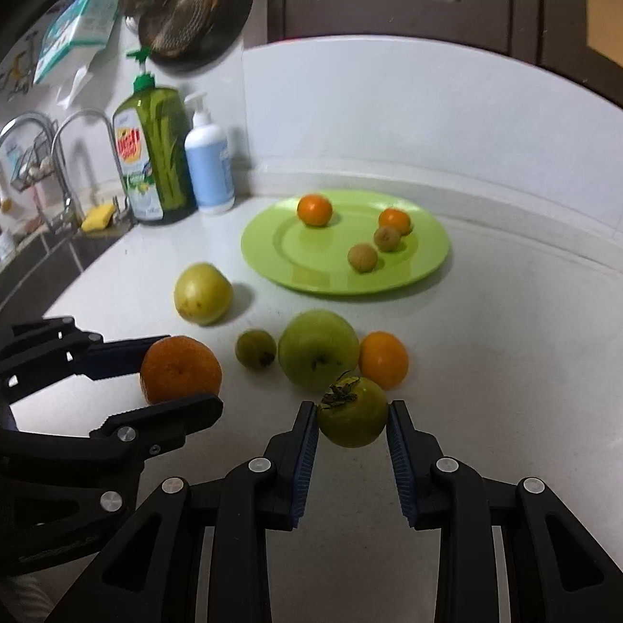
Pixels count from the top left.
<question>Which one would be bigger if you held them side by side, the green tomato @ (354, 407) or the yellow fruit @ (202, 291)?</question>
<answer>The yellow fruit</answer>
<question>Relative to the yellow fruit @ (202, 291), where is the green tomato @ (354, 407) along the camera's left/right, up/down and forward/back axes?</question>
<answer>11.1 cm right, 5.7 cm down, 9.0 cm back</answer>
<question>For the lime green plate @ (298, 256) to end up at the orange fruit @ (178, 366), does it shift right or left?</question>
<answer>Left</answer>
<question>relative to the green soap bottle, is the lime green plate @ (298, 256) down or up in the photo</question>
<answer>Down</answer>
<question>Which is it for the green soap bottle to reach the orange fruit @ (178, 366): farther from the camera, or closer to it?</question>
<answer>Closer</answer>
